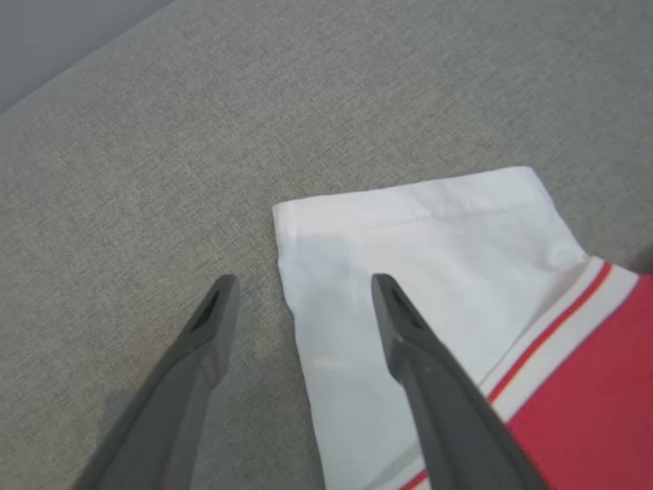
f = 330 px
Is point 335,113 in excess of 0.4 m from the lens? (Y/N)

N

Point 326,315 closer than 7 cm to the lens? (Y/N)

N

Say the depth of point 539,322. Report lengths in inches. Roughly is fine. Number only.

6

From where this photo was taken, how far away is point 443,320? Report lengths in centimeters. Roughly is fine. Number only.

14

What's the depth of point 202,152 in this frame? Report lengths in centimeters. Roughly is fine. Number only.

16

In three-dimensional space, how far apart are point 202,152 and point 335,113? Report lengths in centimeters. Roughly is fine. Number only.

7

